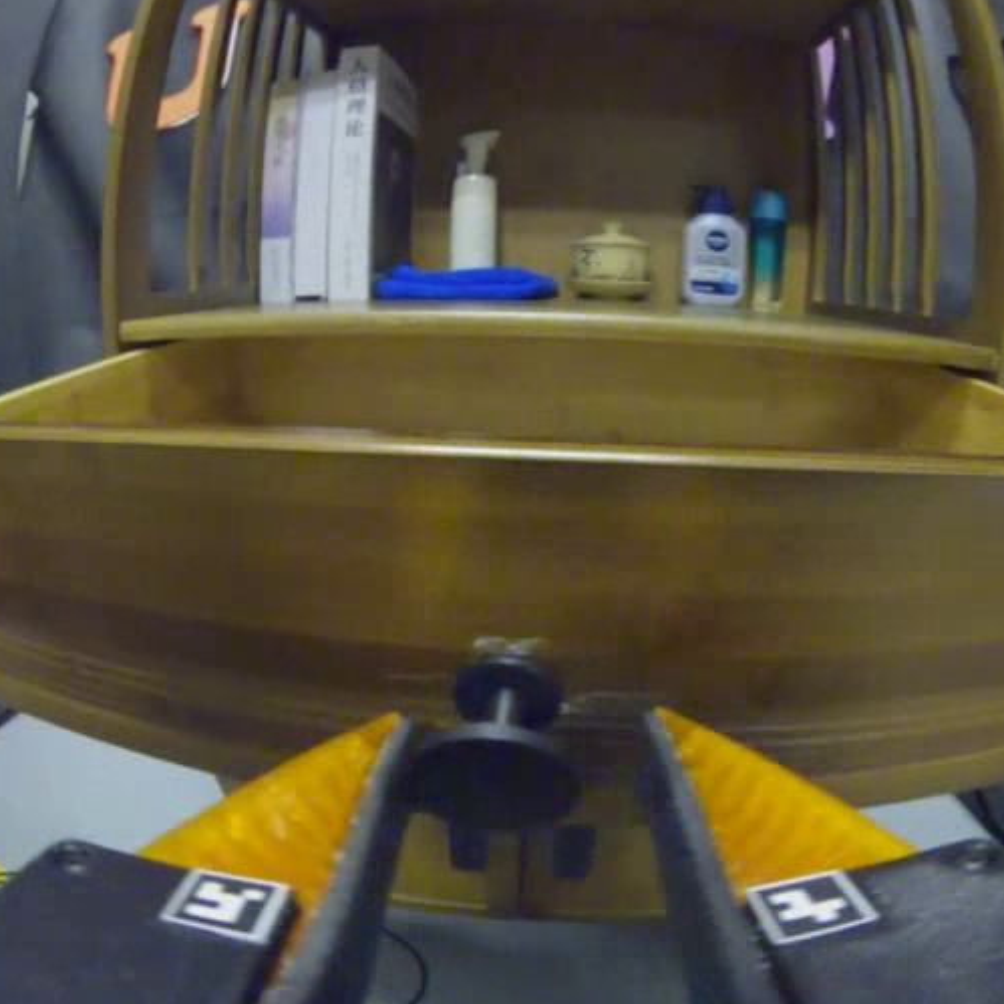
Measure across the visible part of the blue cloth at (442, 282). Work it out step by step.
Actual span ~ 14.4 cm
Opposite edges: (379, 282), (554, 282)
Span in the image = 554 - 379 = 175 px
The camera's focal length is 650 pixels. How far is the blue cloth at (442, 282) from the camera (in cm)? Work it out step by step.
Distance = focal length * actual span / span in the image = 650 * 14.4 / 175 = 53.5 cm
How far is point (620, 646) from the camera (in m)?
0.147
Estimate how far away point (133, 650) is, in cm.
16.0
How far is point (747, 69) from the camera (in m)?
0.538
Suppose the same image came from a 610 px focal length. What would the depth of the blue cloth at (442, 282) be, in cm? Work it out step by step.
Distance = focal length * actual span / span in the image = 610 * 14.4 / 175 = 50.2 cm
